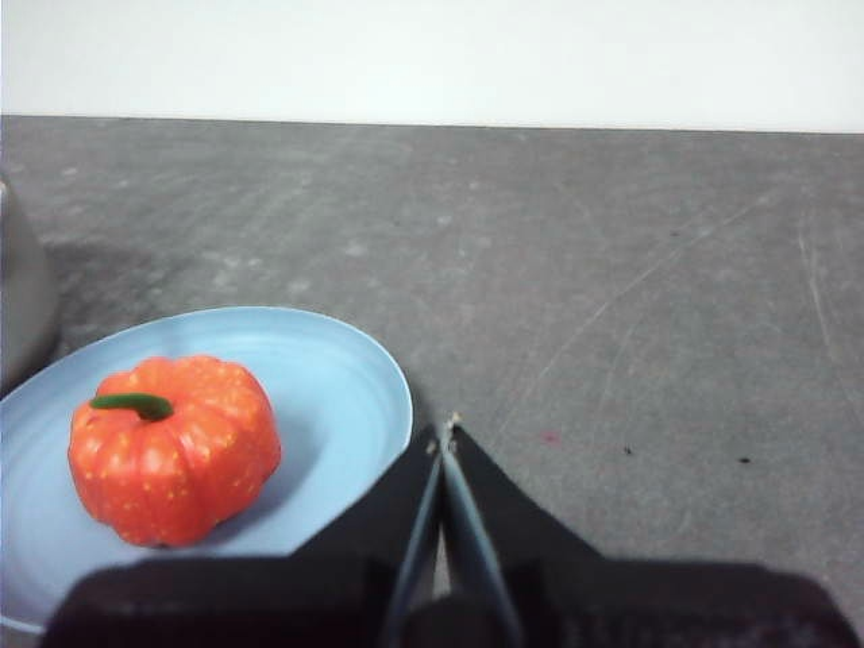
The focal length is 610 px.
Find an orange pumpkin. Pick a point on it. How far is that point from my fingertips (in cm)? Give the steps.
Where the fingertips would meet: pixel (442, 439), depth: about 13.4 cm
Orange pumpkin: pixel (176, 448), depth: about 22.7 cm
Forward = object depth - fingertip depth = 22.7 - 13.4 = 9.3 cm
Right of the fingertips: about -9.9 cm
Down from the fingertips: about 2.1 cm
Total distance = sqrt(forward^2 + right^2 + down^2) = sqrt(9.3^2 + (-9.9)^2 + 2.1^2) = 13.7 cm
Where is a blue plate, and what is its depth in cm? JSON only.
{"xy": [338, 390], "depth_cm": 32.6}
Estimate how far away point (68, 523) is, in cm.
26.1
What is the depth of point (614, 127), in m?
0.73
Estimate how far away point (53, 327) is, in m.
0.35
